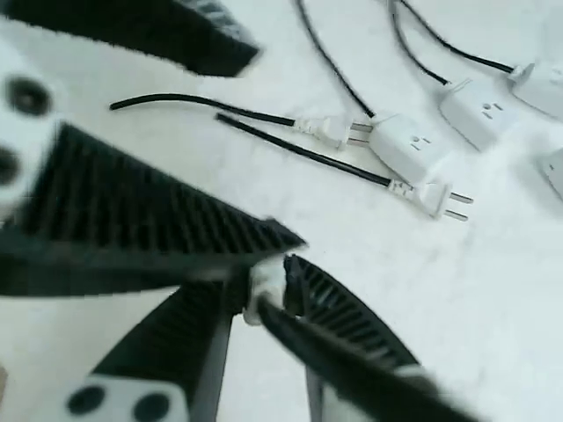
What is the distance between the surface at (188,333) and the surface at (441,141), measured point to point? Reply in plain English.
The Euclidean distance from the surface at (188,333) to the surface at (441,141) measures 21.5 cm.
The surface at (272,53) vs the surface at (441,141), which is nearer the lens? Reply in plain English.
Of the surface at (272,53) and the surface at (441,141), nearest the camera position is the surface at (441,141).
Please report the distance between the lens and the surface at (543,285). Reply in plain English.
In camera coordinates, the surface at (543,285) has a depth of 24.1 cm.
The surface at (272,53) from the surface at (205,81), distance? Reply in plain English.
Straight-line distance, the surface at (272,53) to the surface at (205,81): 5.6 cm.
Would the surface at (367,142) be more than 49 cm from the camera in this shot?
Nope
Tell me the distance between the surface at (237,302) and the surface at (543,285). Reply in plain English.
Taking depth into account, the surface at (237,302) and the surface at (543,285) are 21.4 cm apart.
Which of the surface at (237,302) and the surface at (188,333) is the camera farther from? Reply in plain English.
Between the surface at (237,302) and the surface at (188,333), the object deeper in the scene is the surface at (237,302).
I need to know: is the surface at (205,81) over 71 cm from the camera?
Nope
